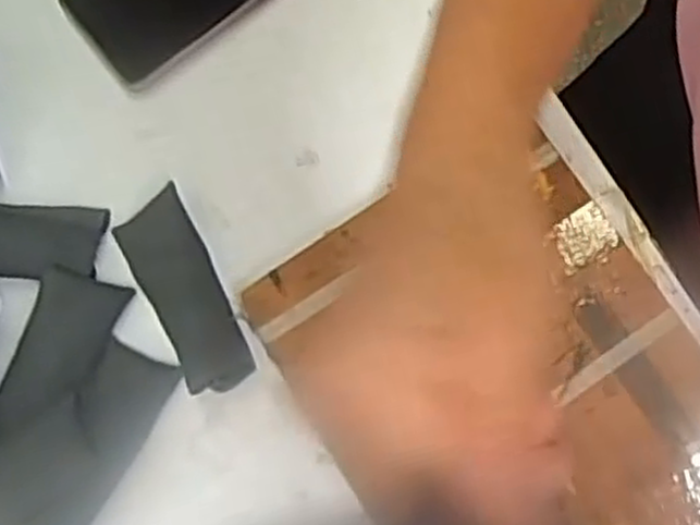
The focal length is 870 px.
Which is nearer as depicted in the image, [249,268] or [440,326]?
[440,326]

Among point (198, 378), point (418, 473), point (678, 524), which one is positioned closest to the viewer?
point (418, 473)

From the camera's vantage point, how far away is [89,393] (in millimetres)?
478

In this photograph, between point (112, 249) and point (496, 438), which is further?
point (112, 249)

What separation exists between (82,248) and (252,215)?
0.292 feet

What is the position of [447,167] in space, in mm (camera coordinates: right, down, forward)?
(25, -24, 220)

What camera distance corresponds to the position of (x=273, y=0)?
1.609 feet

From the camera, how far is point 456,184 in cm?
21.6

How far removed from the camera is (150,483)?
47.1cm

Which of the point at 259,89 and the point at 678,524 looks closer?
the point at 678,524

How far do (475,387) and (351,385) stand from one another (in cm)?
2.7

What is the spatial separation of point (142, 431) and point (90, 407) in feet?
0.09

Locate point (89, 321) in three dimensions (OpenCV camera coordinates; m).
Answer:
(-0.128, 0.028, 0.479)

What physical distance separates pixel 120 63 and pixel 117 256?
0.10 m

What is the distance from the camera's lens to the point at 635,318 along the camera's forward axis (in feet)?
1.39

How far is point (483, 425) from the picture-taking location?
0.19m

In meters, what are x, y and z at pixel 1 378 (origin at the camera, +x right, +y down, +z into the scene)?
(-0.172, 0.056, 0.490)

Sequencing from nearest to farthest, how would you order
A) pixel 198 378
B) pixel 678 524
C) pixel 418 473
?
pixel 418 473 → pixel 678 524 → pixel 198 378

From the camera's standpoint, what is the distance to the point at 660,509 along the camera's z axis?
409 millimetres

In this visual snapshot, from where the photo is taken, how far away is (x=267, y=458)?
0.46 metres

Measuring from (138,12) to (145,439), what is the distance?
0.23 meters

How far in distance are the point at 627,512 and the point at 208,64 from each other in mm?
320

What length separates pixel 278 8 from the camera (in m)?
0.49
